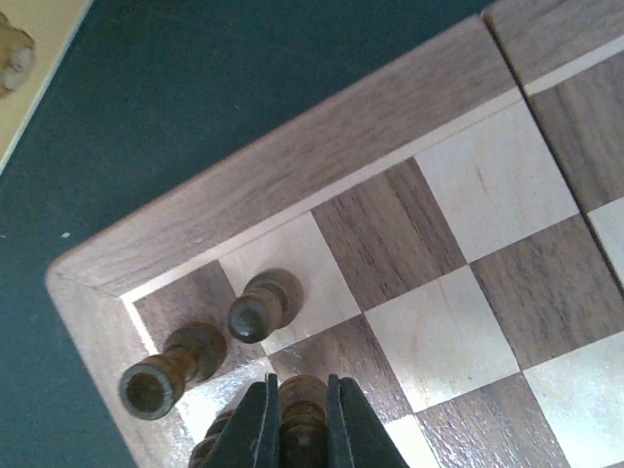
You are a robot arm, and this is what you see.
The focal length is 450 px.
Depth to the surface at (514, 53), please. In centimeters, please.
10.9 cm.
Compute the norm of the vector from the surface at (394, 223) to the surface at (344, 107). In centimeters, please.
3.2 cm.
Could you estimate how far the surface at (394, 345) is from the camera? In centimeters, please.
11.8 cm.
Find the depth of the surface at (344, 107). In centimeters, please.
11.6 cm.
